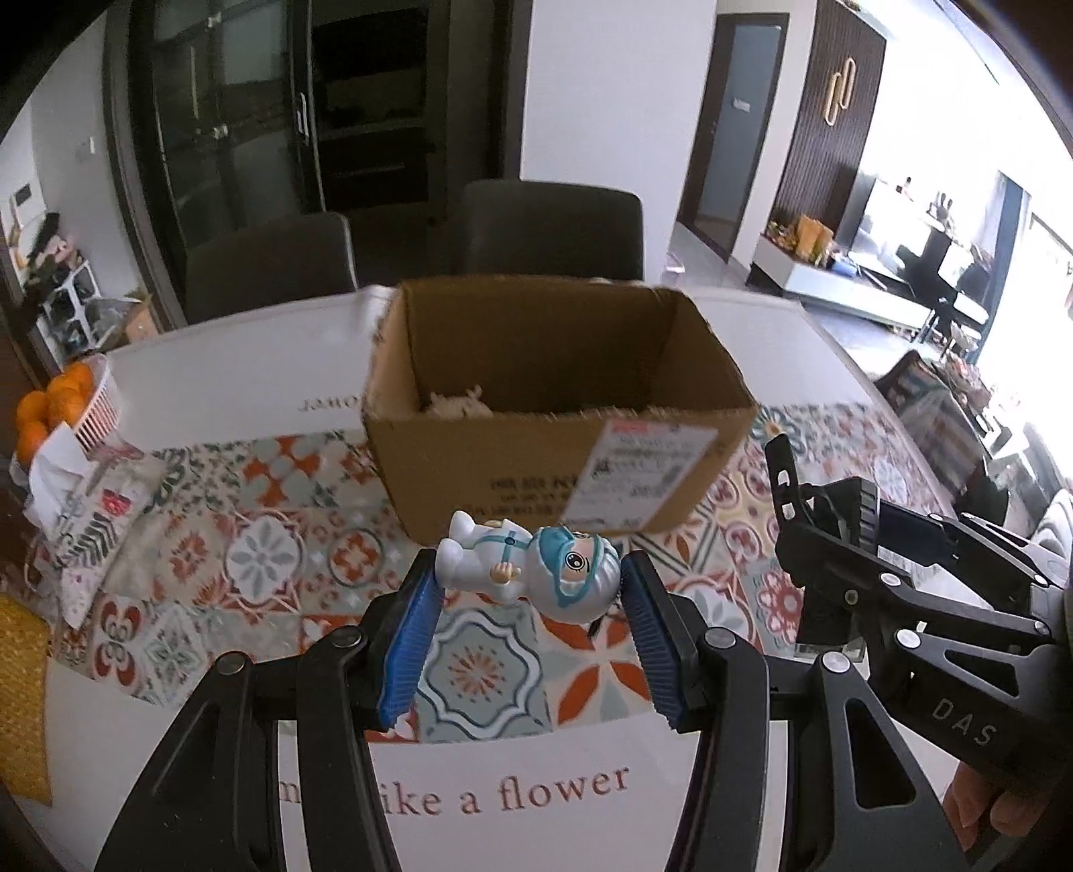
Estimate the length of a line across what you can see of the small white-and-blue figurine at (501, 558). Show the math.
Real size ~ 5.0 cm
Opposite edges: (439, 543), (618, 588)
Size in pixels = sqrt((618 - 439)**2 + (588 - 543)**2) = 185 px
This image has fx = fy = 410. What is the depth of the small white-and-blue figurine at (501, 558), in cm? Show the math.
Distance = focal length * real size / size in pixels = 410 * 5.0 / 185 = 11.1 cm
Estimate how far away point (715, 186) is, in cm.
286.4
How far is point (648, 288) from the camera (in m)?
0.32
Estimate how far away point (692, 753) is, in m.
0.23
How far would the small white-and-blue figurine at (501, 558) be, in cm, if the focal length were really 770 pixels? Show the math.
Distance = focal length * real size / size in pixels = 770 * 5.0 / 185 = 20.8 cm
